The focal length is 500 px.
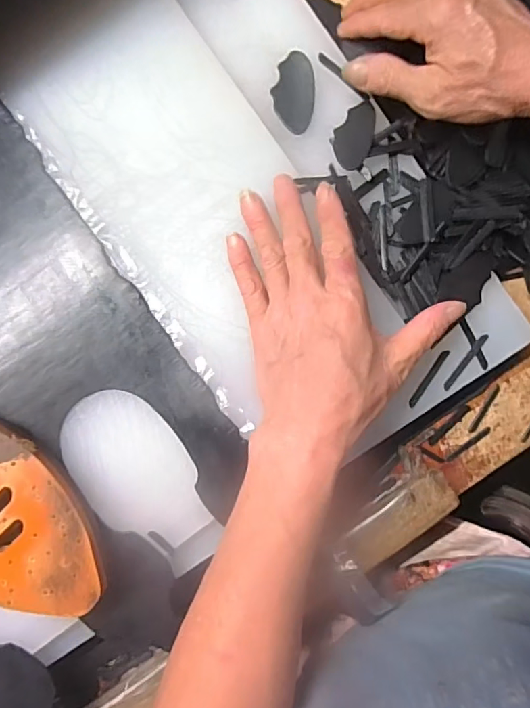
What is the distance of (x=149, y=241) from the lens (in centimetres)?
34.9

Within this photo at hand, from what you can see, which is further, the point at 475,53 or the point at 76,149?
the point at 76,149

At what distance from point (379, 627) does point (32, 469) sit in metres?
0.26

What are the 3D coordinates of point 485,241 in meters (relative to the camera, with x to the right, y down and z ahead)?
(0.154, -0.078, 0.347)

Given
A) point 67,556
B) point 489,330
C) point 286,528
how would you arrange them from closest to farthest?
point 286,528 < point 67,556 < point 489,330

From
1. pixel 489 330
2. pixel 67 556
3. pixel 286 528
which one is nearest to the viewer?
pixel 286 528

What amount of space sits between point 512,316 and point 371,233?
11.9 cm

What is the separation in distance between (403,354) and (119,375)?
0.633 feet

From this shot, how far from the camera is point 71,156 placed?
0.35 meters

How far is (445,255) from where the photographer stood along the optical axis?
1.142 ft

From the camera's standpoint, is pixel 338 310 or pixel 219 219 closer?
pixel 338 310

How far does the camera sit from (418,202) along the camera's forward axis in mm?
351

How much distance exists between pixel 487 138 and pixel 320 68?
130 millimetres

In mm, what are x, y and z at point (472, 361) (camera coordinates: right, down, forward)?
(150, 6, 359)

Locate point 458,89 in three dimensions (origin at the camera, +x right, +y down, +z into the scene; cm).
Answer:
(12.2, -16.7, 31.3)

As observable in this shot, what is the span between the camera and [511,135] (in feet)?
1.19

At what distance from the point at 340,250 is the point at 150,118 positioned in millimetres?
168

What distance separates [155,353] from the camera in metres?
0.35

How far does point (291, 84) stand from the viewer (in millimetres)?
361

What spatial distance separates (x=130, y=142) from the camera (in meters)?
0.35

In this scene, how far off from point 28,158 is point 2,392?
166 millimetres

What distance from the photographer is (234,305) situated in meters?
0.35

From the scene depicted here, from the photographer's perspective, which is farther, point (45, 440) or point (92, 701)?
point (92, 701)
